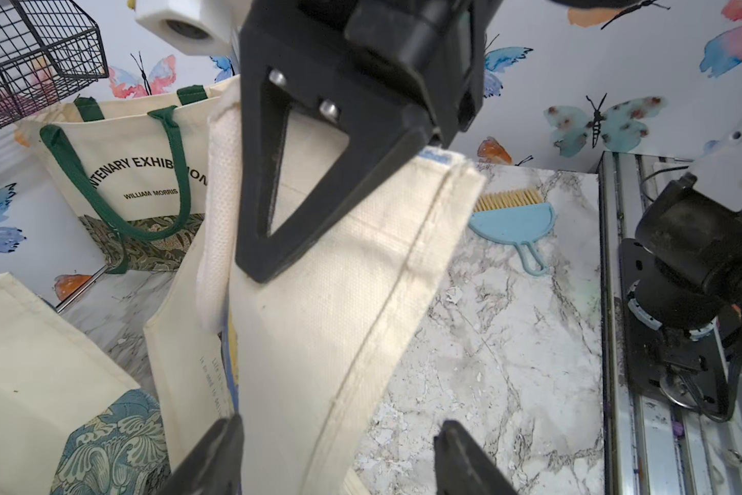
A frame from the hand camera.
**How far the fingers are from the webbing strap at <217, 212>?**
About 8.2 cm

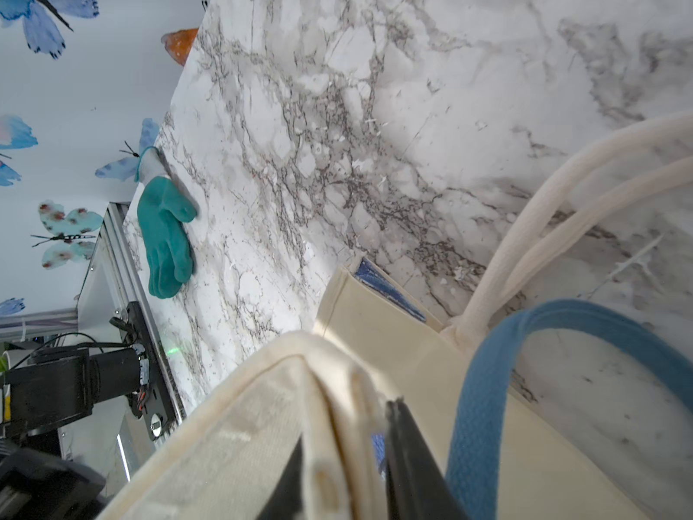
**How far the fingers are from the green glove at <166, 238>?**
About 41.1 cm

